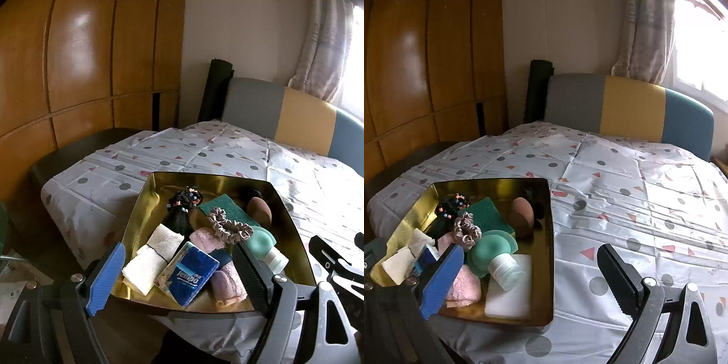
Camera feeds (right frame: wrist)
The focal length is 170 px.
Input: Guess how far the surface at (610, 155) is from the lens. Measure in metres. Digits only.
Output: 0.608
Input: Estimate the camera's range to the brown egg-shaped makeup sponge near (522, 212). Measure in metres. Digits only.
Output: 0.271
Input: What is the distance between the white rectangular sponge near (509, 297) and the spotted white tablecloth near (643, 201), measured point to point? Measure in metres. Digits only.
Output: 0.374
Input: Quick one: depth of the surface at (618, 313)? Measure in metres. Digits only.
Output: 0.169
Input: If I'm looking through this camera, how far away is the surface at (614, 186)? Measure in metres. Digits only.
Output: 0.439
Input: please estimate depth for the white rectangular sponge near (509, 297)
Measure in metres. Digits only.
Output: 0.174
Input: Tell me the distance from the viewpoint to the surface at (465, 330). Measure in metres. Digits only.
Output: 0.143
